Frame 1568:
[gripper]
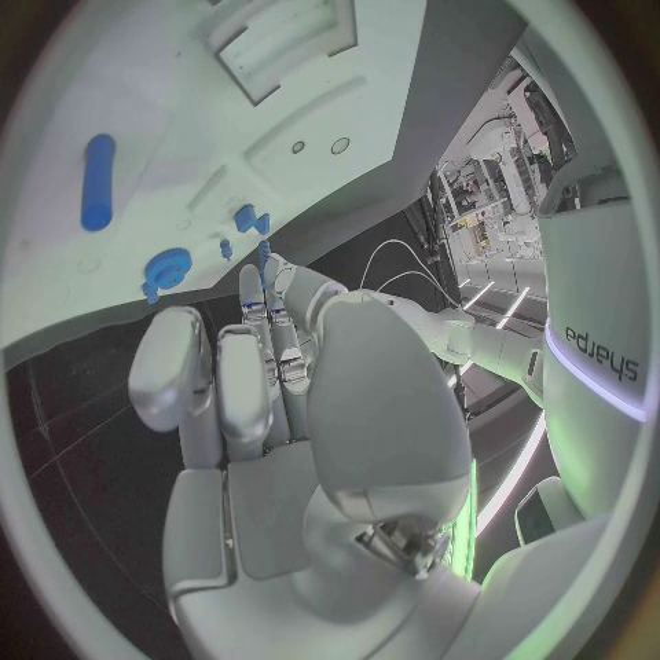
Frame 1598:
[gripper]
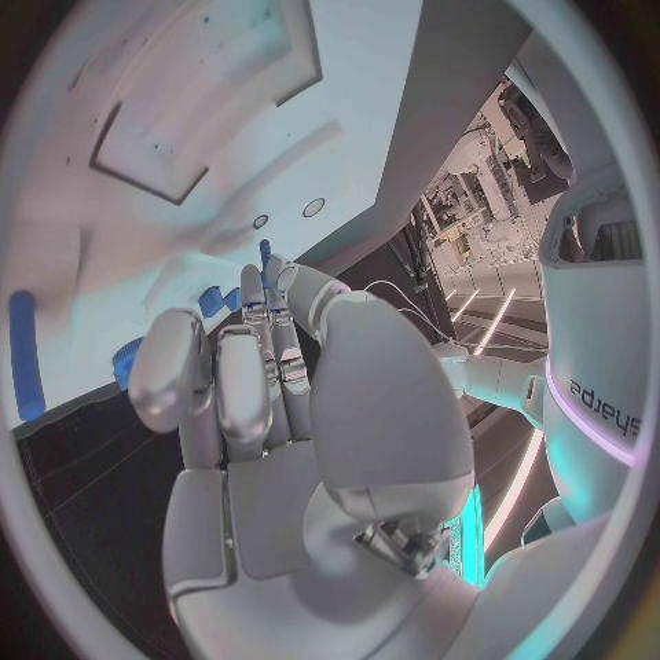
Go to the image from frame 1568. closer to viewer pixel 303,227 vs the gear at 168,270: gear at 168,270
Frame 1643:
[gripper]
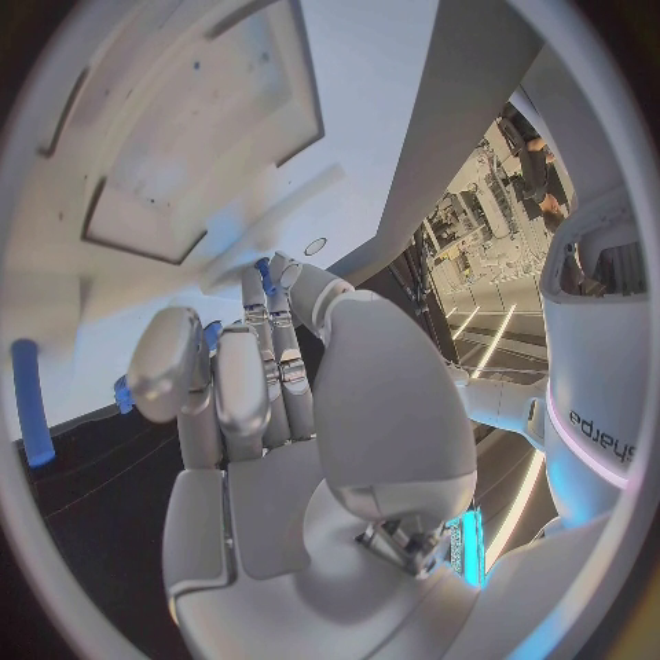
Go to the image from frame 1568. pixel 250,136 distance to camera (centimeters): 10.5
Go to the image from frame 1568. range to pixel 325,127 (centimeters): 12.7
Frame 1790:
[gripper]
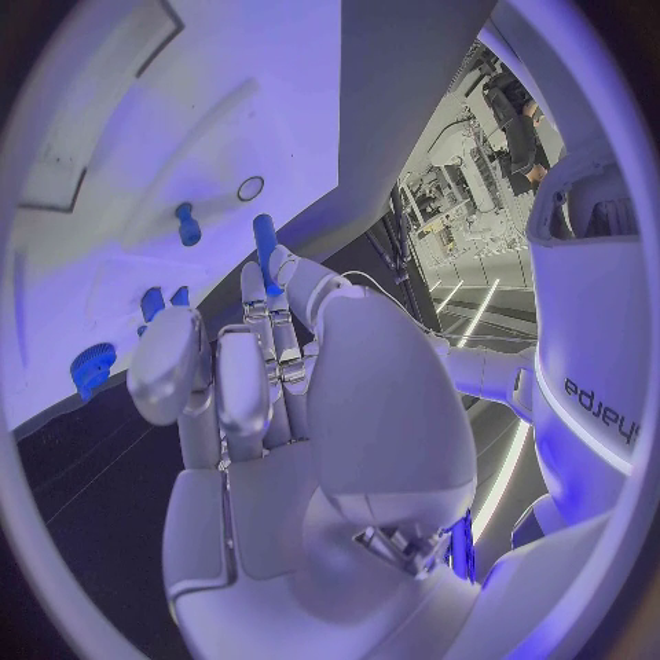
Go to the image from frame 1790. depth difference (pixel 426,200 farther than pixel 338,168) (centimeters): 275.0
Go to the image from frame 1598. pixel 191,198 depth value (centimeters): 7.2
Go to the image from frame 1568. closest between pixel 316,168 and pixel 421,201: pixel 316,168
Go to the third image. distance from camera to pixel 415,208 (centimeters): 23.4
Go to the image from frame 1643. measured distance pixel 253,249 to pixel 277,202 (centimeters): 3.3
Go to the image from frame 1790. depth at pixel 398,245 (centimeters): 62.8
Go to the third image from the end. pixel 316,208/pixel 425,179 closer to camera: pixel 316,208
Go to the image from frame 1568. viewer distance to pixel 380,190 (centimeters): 34.3
